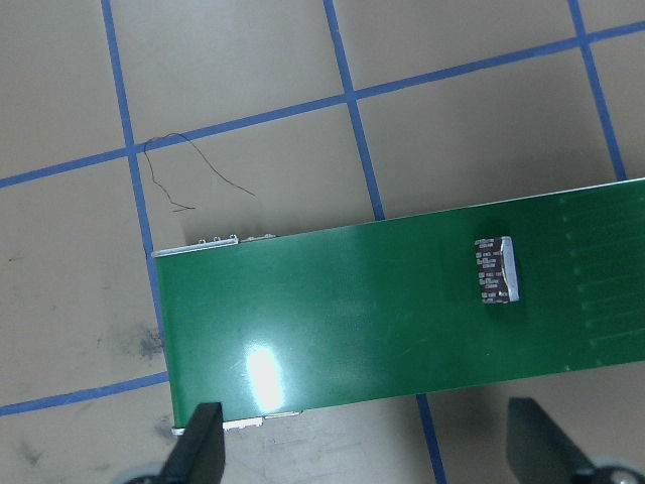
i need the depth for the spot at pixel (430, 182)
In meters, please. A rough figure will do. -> 0.48 m.
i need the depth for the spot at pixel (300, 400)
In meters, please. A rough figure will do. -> 0.40 m.
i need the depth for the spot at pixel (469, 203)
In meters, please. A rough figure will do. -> 0.47 m.
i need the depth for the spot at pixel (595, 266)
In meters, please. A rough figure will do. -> 0.40 m.
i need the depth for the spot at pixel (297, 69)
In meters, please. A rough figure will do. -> 0.49 m.
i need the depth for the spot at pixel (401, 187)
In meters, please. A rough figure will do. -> 0.48 m.
